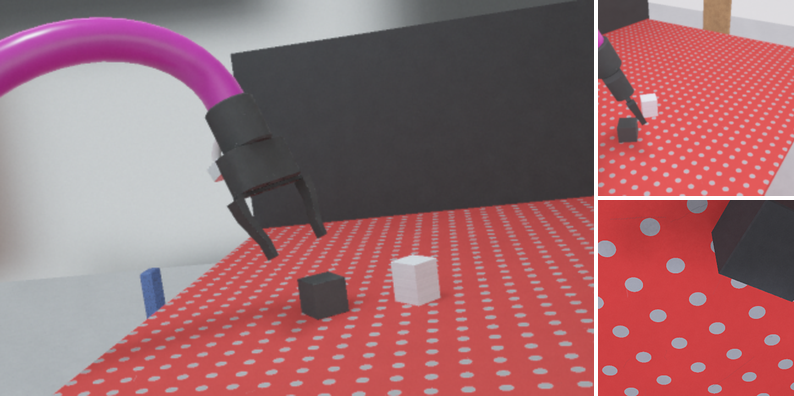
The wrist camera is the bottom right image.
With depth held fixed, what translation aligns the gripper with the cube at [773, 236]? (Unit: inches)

Right 1.8 inches and up 1.9 inches.

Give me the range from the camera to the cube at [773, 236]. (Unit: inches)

Around 7.2 inches.

